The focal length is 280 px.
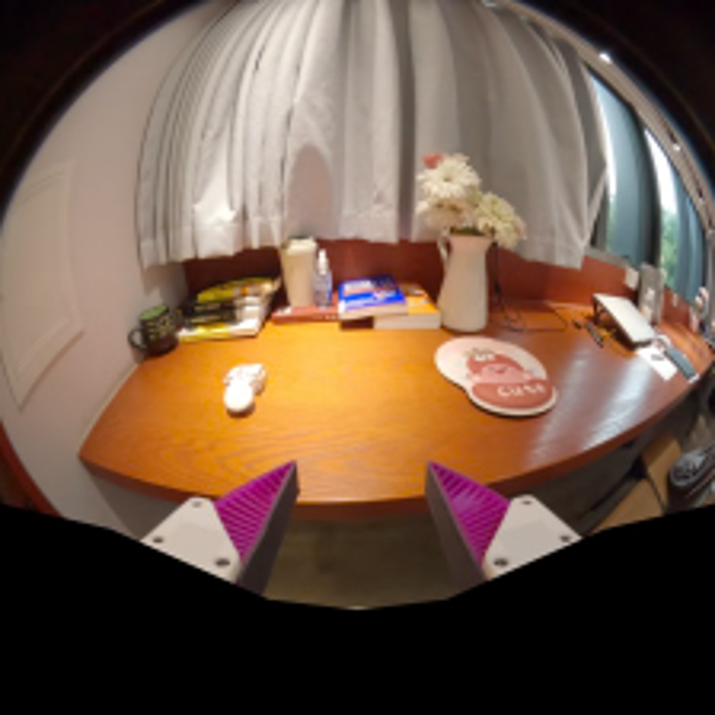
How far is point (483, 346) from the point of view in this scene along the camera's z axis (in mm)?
537

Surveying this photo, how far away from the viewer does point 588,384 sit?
0.413 m

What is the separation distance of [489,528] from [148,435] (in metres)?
0.450

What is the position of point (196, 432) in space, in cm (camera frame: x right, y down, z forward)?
(-23.4, 11.0, 34.5)

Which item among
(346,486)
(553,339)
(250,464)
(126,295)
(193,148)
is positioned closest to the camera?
(346,486)

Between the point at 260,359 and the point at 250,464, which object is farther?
the point at 260,359

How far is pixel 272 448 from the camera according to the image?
0.330 m

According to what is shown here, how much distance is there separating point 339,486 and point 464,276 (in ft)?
1.580

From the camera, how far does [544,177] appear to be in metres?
0.474

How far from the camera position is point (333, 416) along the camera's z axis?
1.248 ft

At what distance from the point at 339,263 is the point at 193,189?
43.8 cm

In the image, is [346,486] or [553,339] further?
[553,339]

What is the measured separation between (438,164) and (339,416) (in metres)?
0.508

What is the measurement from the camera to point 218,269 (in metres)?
0.717

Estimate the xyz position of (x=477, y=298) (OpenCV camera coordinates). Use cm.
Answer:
(26.2, -12.8, 56.8)

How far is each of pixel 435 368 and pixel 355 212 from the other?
0.441 m

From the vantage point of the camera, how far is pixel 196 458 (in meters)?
0.305

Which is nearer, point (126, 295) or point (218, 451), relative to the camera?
point (218, 451)

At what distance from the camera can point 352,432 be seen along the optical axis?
35.5 centimetres

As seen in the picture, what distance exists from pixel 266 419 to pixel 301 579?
0.837 metres

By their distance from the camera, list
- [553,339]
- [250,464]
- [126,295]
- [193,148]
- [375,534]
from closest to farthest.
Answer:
[250,464] < [193,148] < [126,295] < [553,339] < [375,534]

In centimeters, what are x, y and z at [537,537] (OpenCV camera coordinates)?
(6.3, 6.3, 6.5)

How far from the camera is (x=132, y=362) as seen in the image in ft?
1.578
